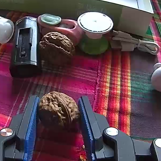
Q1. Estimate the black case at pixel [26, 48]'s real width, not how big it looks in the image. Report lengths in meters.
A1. 0.024 m

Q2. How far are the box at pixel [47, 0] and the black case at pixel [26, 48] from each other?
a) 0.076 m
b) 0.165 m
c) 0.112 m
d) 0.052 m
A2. a

